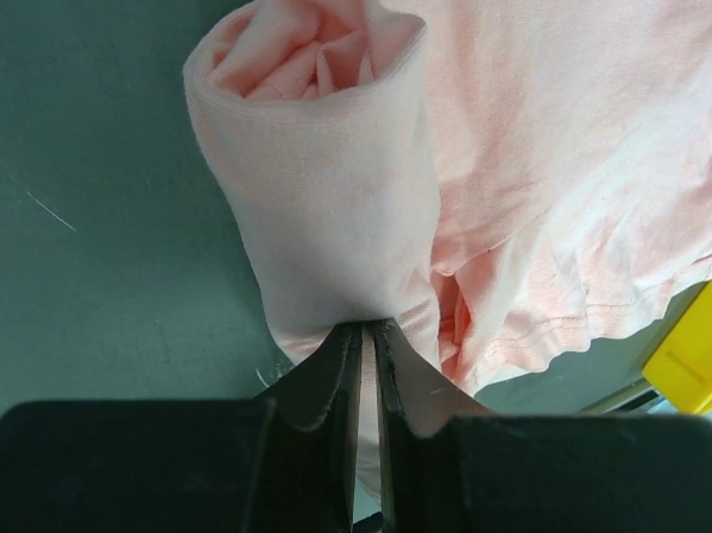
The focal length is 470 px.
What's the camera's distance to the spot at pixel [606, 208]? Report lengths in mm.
202 millimeters

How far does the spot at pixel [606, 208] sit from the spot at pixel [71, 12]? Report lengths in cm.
20.1 centimeters

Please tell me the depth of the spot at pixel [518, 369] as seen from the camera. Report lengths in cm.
22.9 centimeters

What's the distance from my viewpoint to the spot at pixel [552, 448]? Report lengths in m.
0.032 meters

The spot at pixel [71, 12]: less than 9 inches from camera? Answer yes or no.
Yes

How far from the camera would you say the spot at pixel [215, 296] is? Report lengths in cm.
15.1 centimeters

